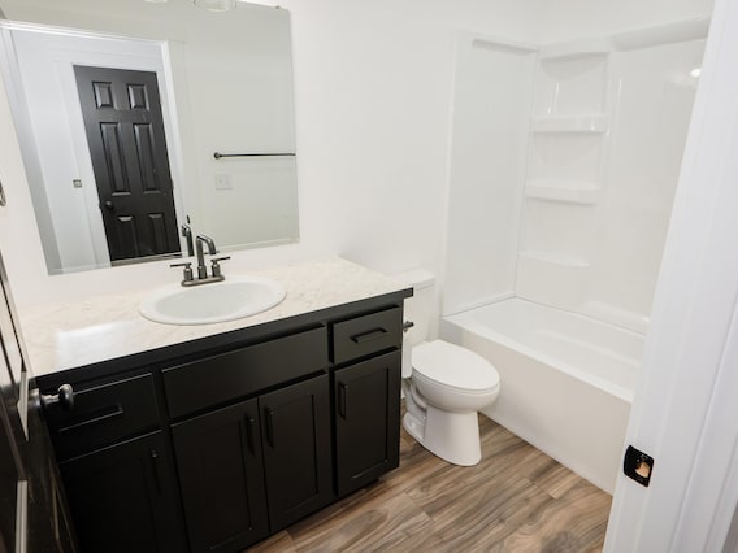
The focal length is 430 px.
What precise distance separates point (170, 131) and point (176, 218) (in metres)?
0.32

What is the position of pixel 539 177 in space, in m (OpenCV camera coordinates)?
(1.11, -0.64, 2.78)

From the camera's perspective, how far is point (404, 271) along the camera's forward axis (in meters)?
2.36

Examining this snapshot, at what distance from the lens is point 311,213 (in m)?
1.99

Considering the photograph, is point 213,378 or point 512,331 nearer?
point 213,378

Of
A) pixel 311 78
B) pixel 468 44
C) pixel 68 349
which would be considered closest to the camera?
pixel 68 349

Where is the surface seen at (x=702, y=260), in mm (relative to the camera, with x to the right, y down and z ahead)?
(389, -19, 499)

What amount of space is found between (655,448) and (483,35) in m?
2.29

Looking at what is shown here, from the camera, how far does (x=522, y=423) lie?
2223mm

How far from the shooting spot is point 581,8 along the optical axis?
242 cm

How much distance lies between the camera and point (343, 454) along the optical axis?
5.56 feet

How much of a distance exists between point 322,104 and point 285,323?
1.05 metres

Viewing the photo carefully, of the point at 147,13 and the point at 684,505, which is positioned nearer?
the point at 684,505

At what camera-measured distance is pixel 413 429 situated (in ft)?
7.45

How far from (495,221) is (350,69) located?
1353mm

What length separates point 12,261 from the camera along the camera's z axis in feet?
4.64

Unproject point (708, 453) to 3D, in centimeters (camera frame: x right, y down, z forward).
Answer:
(43, 22, 53)

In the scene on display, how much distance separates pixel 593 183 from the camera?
8.40 feet

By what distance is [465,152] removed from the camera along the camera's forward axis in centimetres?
244

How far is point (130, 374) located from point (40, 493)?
1.76 feet

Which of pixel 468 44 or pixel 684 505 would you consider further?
pixel 468 44

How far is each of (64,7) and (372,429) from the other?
1.80 metres

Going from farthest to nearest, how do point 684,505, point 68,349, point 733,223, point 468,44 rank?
point 468,44, point 68,349, point 684,505, point 733,223
